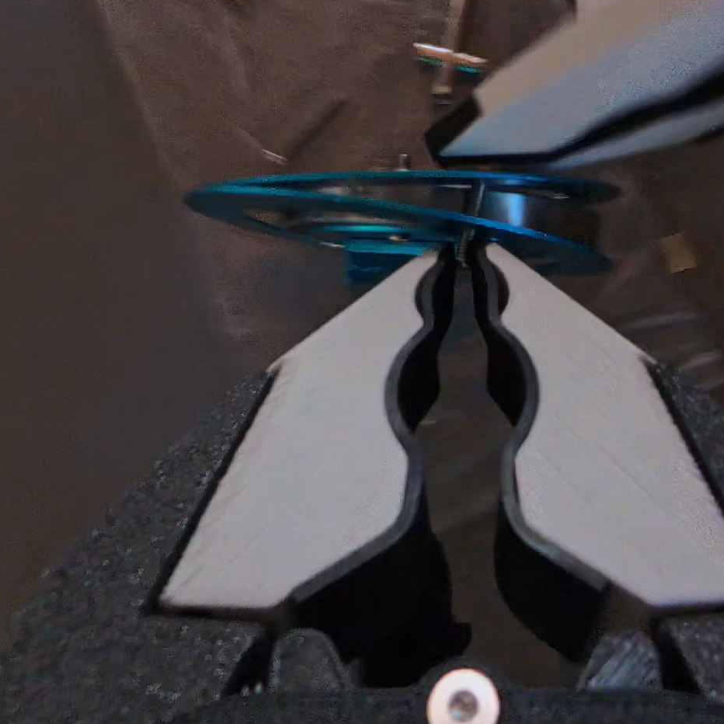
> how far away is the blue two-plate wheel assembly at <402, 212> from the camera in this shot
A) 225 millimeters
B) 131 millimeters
B
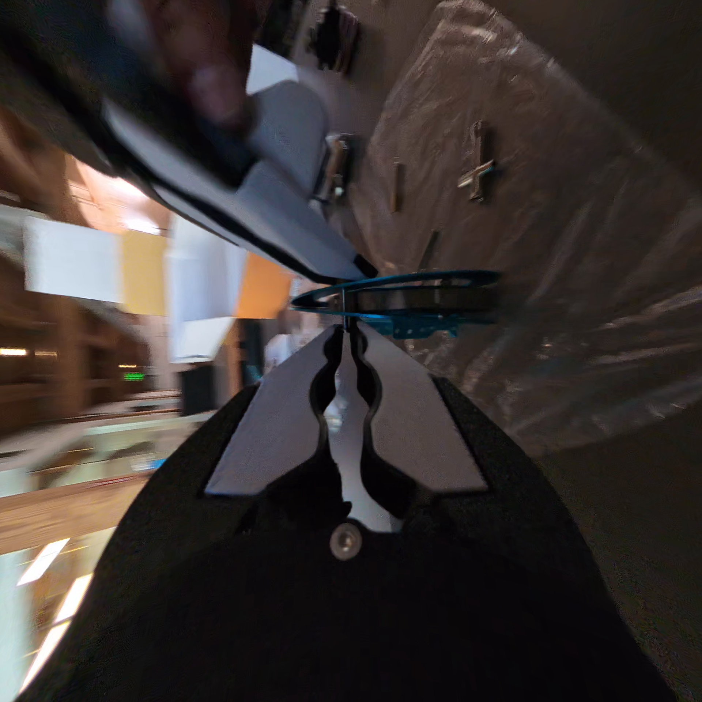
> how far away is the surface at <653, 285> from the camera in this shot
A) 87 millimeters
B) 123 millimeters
B
